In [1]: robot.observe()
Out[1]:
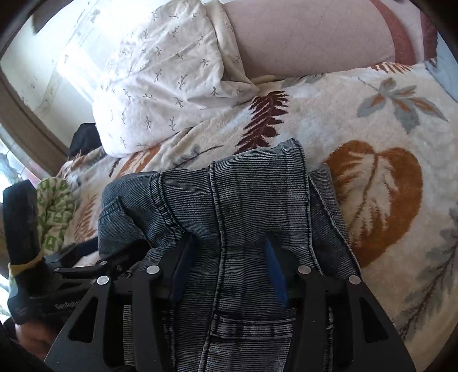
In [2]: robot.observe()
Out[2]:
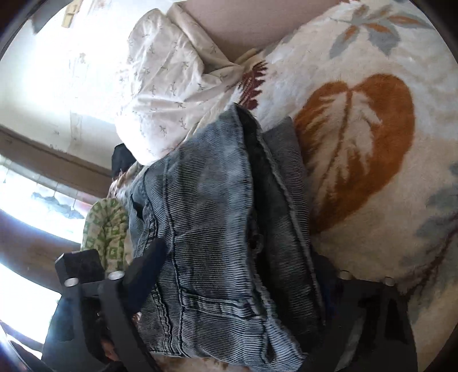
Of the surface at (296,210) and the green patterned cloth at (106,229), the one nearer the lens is the surface at (296,210).
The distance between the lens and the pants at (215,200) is 0.102 meters.
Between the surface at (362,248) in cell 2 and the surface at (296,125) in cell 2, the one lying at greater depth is the surface at (296,125) in cell 2.
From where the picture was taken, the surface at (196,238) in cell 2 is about 0.100 meters away.
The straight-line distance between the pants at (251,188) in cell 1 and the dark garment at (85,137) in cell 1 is 0.618 meters.
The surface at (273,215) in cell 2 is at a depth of 0.088 meters.
